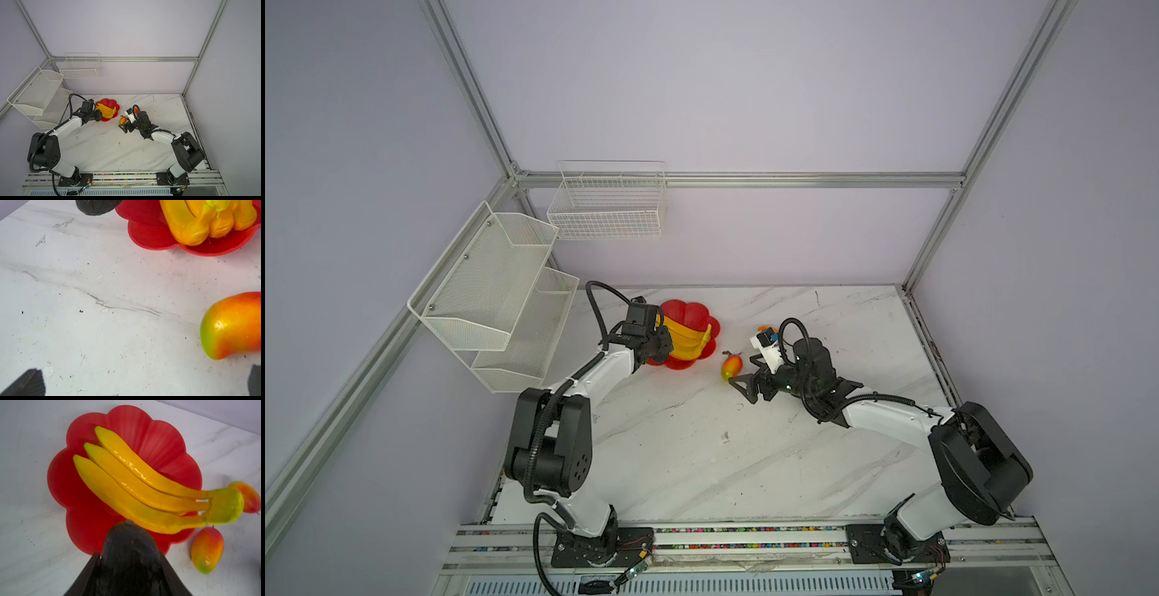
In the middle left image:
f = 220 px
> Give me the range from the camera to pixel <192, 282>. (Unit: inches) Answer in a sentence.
From the viewpoint of this photo, pixel <192, 282> is 10.8 inches away.
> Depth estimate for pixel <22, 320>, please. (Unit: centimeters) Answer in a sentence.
The camera is separated from pixel <22, 320> by 34.8 centimeters.
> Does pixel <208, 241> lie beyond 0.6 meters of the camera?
No
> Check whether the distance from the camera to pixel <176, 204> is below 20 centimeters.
No
